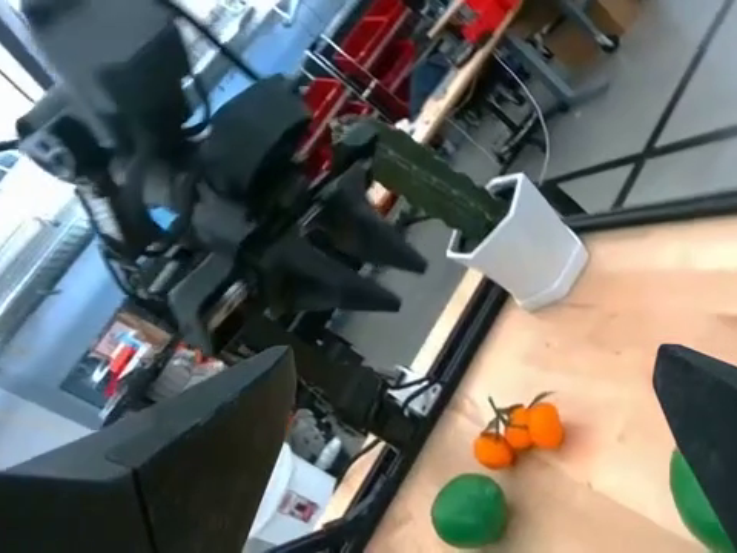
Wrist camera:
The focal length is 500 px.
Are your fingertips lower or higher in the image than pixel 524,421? higher
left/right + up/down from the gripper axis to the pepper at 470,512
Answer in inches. 1 to the right; 13 down
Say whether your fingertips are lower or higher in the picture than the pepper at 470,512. higher
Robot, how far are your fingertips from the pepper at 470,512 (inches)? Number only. 17
